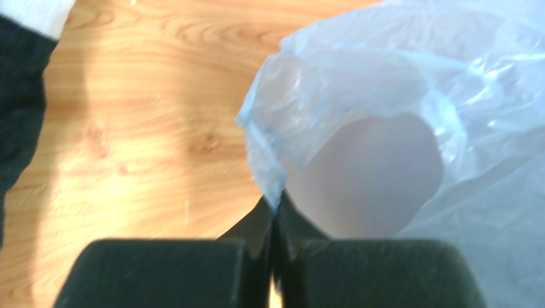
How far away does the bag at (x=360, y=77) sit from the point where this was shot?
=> It's about 8.9 in away.
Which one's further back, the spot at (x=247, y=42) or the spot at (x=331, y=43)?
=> The spot at (x=247, y=42) is the more distant one.
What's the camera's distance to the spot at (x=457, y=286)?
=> Looks like 1.2 in.
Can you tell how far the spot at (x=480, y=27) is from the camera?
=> Somewhere near 9.5 in.
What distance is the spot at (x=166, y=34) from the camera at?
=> Roughly 9.4 in from the viewpoint.
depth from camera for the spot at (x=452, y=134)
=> About 9.9 in from the camera.
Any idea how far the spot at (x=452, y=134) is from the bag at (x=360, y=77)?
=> They're about 4.1 in apart.
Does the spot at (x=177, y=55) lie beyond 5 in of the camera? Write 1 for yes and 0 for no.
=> 1
